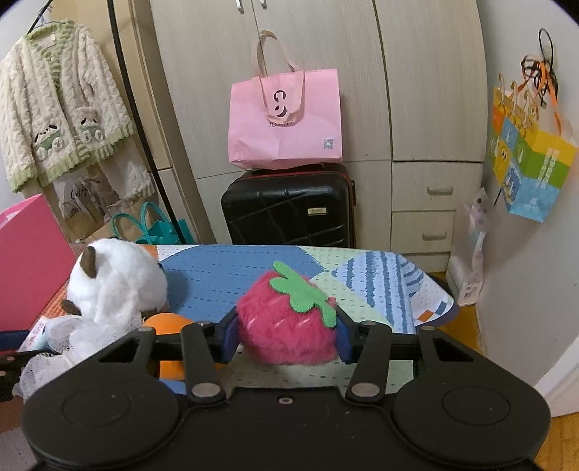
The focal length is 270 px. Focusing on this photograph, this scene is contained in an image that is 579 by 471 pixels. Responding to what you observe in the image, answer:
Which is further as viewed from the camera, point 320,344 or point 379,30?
point 379,30

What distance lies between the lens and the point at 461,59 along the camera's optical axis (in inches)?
20.02

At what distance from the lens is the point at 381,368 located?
0.065 meters

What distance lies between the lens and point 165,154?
101.5 cm

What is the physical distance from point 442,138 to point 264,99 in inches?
21.68

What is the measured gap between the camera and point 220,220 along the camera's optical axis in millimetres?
1028

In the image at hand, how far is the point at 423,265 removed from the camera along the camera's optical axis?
0.988m

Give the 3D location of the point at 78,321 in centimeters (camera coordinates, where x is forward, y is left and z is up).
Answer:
(12.7, 12.7, -4.3)

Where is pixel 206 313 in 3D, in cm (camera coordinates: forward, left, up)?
(18.4, 5.6, -4.4)

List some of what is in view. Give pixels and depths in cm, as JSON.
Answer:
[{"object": "white plush", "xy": [116, 286], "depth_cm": 14.5}, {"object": "plush strawberry", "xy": [286, 322], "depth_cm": 12.1}, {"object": "tabletop", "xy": [362, 286], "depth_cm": 18.5}]

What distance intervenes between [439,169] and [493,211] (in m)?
0.233

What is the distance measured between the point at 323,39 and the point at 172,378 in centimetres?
82.3

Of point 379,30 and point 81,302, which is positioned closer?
point 81,302

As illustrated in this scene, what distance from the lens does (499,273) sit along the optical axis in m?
0.646

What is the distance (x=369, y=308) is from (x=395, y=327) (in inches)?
0.85

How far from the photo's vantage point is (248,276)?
0.212 m

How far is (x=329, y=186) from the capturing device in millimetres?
652

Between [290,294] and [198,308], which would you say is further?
[198,308]
